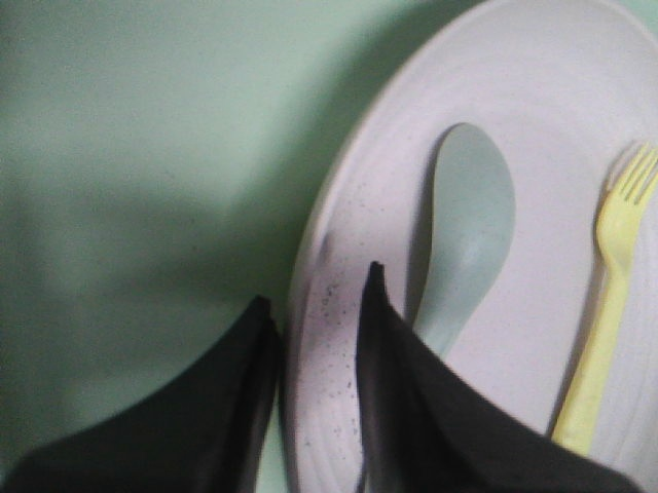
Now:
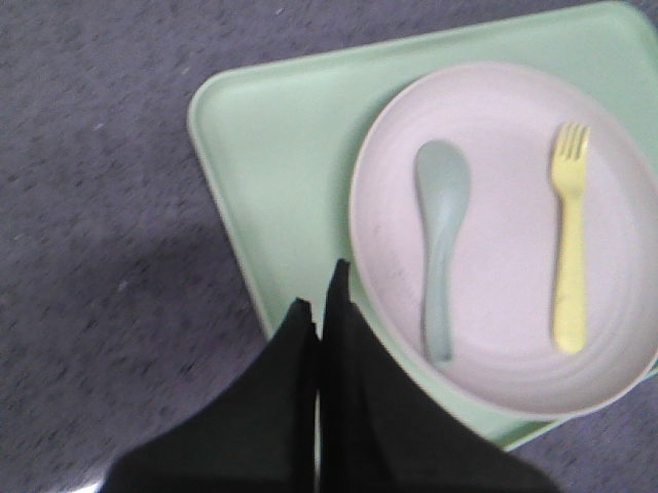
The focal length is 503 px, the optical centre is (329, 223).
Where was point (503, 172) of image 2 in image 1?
[543, 203]
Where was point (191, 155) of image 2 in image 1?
out of view
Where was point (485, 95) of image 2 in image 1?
[567, 60]
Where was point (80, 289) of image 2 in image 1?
out of view
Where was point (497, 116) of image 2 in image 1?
[563, 104]
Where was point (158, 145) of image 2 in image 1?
out of view
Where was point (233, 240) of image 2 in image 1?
out of view
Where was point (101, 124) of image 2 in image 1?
out of view
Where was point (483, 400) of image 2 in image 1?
out of view
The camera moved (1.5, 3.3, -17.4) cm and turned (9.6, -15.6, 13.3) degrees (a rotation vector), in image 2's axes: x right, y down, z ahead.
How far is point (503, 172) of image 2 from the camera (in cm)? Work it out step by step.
In image 1: (543, 203)
Lens distortion: small
With the camera's turn undone = (543, 203) rotated by (-9.6, 15.6, -13.3) degrees = (727, 216)
Disparity in x = 727 − 503 = 224 px
Pixels from centre = 727 − 329 = 398 px
Depth = (focal length × move right − pixels from centre × move ahead) / disparity = (503 × 1.5 − 398 × (-17.4)) / 224 = (754.5 − (-6925.2)) / 224 = 7679.7 / 224 = 34.3 cm
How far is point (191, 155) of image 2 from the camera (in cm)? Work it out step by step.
In image 1: out of view, so can't triangulate
Estimated depth ≈ 29.1 cm
